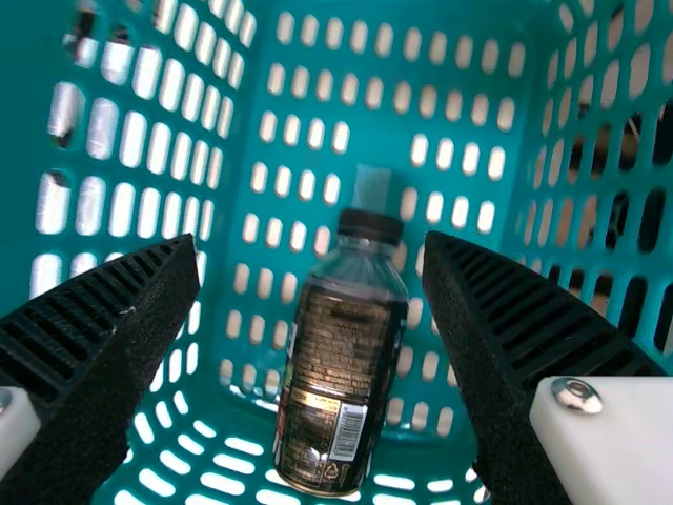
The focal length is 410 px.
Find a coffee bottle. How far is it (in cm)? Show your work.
Pixel: (343, 368)
Endpoints: (289, 342), (396, 365)
Apparent span = √((396 − 289)² + (365 − 342)²) = 109 px
Real span ≈ 6.4 cm
Depth = focal length × real span / apparent span = 410 × 6.4 / 109 = 24.1 cm
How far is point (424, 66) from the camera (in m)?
0.281
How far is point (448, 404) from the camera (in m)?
0.290
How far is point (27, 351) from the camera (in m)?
0.080
